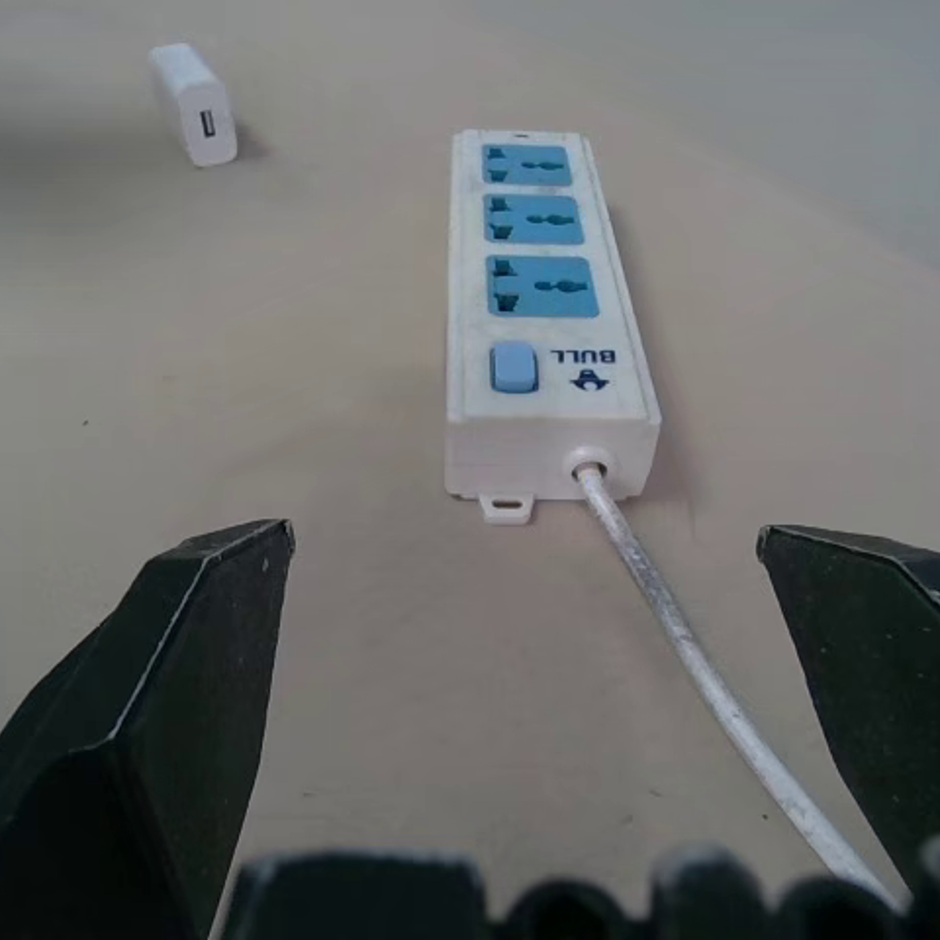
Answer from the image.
- Let's figure out how wide the power strip at pixel column 547, row 373 is. I need it in inches. Roughly is fine. Just the number.
= 2
- Say which is more distant from the camera: the white charger at pixel column 190, row 93 or the power strip at pixel column 547, row 373.
= white charger
- Can you measure the white charger at pixel column 190, row 93 to the power strip at pixel column 547, row 373 in inches? Roughly is fine. Just the number.
= 9
